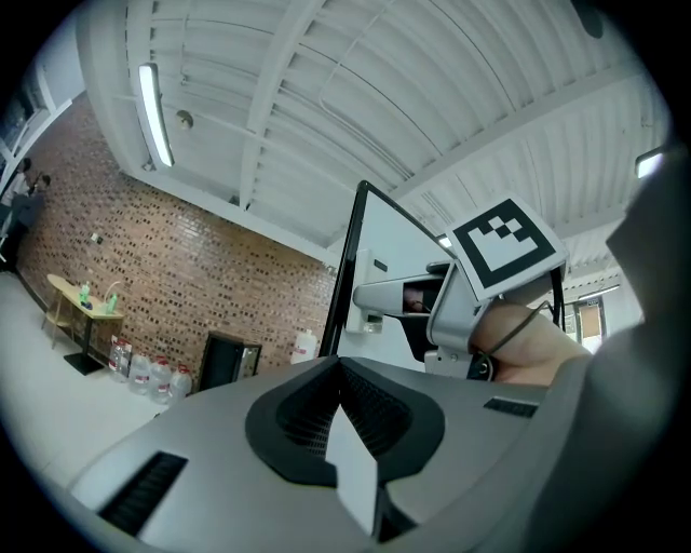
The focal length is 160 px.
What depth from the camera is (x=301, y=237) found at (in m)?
2.638

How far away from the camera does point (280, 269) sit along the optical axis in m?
2.317

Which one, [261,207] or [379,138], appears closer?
[379,138]

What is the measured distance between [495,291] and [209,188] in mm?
3124

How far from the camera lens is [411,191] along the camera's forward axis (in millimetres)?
1413

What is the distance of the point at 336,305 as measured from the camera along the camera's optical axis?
22.3 cm

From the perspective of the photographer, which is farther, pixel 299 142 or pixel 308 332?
pixel 308 332

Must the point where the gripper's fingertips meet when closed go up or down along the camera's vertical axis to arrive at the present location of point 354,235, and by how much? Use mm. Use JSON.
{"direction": "up", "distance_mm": 115}

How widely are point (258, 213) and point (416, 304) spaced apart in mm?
2718

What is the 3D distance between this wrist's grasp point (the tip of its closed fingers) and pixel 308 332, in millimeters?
2440

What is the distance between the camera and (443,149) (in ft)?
3.646

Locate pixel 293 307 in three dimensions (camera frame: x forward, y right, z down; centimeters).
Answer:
(230.3, -71.6, 51.4)

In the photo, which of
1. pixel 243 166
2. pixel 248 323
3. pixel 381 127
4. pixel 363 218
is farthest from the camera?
pixel 248 323

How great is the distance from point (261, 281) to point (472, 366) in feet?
7.808

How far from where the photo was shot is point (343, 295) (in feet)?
0.753

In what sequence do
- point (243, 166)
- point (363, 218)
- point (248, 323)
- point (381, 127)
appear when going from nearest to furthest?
point (363, 218) < point (381, 127) < point (243, 166) < point (248, 323)

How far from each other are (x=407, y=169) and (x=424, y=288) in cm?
172.0

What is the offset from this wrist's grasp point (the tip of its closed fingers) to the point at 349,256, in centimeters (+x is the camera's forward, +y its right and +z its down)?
(14.5, 0.3, -7.8)

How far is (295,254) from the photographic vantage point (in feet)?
8.183

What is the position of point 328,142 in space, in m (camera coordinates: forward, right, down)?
(1.302, -0.127, -1.222)

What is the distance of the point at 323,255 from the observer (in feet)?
9.056

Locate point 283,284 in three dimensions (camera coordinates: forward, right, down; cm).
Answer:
(229.9, -85.5, 18.3)

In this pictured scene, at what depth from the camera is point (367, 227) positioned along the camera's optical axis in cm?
30.1

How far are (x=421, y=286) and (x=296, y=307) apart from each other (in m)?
2.360

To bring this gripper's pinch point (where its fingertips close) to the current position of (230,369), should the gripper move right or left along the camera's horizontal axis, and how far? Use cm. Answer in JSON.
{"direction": "left", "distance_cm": 125.7}

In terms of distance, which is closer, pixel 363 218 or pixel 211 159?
pixel 363 218

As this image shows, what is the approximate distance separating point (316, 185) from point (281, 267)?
125.0 centimetres
